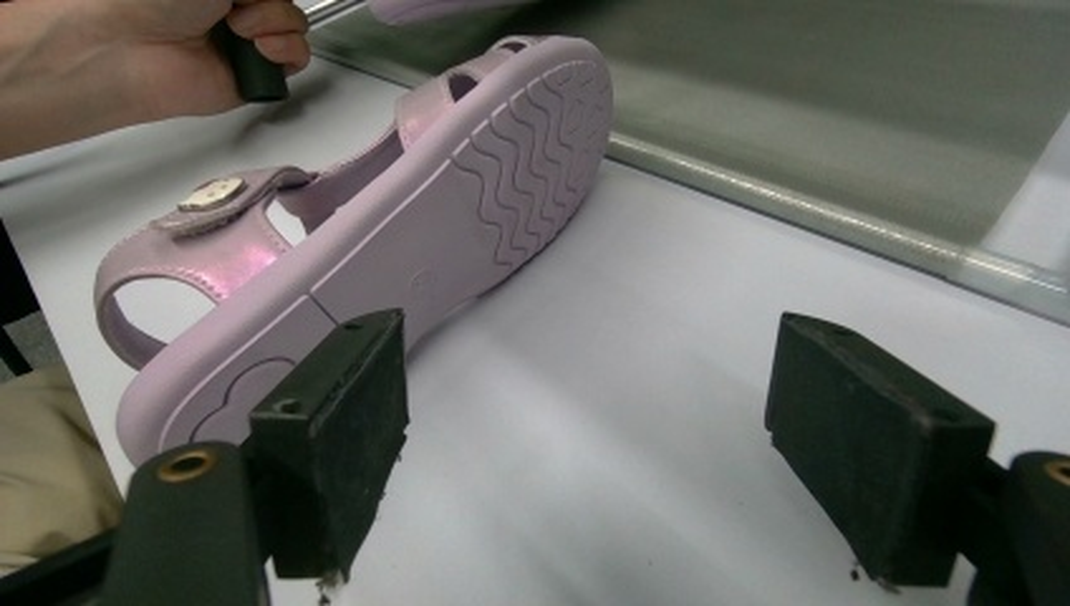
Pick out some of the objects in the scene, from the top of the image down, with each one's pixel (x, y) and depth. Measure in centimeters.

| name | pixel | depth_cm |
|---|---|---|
| clear plastic panel | [922, 135] | 20.6 |
| pink sandal | [485, 162] | 14.9 |

